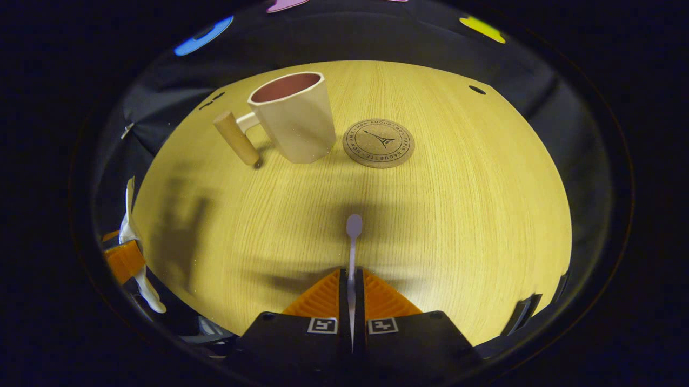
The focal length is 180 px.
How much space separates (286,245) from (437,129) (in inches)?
10.65

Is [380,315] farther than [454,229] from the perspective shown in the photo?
No

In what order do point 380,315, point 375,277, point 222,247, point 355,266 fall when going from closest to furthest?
point 380,315
point 375,277
point 355,266
point 222,247

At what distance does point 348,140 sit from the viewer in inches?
8.54

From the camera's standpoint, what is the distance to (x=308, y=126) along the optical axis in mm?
156

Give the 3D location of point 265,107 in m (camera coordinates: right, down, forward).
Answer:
(-0.068, -0.085, 0.121)

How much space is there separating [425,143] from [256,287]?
0.935ft

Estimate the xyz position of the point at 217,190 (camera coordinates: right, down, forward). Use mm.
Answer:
(-188, -6, 206)

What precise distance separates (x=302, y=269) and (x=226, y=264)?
0.102 m

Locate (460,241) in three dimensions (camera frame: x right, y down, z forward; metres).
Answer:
(0.119, 0.055, 0.144)

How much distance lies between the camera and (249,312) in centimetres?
12.6

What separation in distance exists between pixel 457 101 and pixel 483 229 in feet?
1.013

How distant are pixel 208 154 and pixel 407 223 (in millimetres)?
356

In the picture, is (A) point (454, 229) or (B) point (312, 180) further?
(B) point (312, 180)

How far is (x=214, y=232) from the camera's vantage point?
0.578 ft

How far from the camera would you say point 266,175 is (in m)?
0.206

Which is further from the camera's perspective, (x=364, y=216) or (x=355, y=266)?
(x=364, y=216)

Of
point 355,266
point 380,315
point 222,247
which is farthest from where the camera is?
point 222,247

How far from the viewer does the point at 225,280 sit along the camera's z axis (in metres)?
0.145

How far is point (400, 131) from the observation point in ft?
0.718

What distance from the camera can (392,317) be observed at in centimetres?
6.8

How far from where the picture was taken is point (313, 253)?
0.155 meters

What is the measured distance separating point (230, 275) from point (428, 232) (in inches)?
8.90
